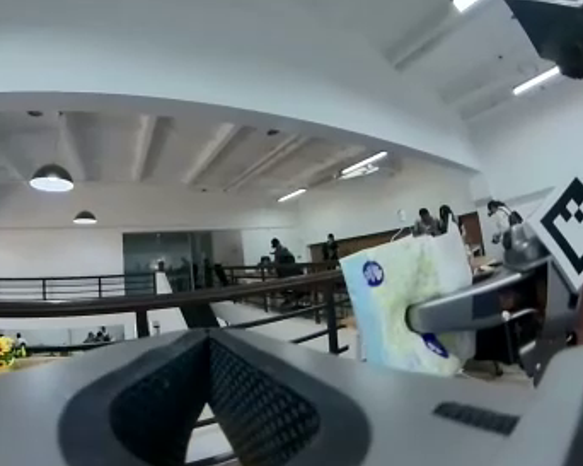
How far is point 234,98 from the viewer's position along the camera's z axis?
1.40 meters

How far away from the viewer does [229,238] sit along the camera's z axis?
6.50 metres

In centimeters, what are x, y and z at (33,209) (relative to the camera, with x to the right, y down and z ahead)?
(-509.5, -37.7, 344.4)

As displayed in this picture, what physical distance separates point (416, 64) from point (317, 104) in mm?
2308

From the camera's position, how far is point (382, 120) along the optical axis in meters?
2.38

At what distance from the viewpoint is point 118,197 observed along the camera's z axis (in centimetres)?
467.1

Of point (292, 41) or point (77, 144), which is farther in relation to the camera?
point (77, 144)

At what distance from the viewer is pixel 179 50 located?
1222 millimetres

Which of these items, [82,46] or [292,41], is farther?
[292,41]

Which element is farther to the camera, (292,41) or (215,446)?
(292,41)

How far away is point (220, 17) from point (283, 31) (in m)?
0.58

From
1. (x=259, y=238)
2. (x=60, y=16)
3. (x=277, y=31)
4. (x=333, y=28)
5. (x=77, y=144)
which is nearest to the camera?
(x=60, y=16)

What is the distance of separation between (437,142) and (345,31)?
1713 mm

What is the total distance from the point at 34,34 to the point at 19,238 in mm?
4935

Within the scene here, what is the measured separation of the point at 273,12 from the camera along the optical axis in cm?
181.3

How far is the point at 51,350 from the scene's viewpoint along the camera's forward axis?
77.5 centimetres

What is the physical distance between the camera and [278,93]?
5.322ft

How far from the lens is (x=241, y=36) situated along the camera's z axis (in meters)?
1.53

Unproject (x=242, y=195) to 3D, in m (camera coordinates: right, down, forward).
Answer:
(-1.231, -0.975, 6.594)

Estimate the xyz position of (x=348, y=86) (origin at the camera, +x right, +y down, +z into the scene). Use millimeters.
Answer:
(569, -1269, 2160)

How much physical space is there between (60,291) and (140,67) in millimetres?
5307

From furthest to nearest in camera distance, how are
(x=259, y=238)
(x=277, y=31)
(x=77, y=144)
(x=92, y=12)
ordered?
1. (x=259, y=238)
2. (x=77, y=144)
3. (x=277, y=31)
4. (x=92, y=12)

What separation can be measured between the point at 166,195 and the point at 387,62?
4.98 metres
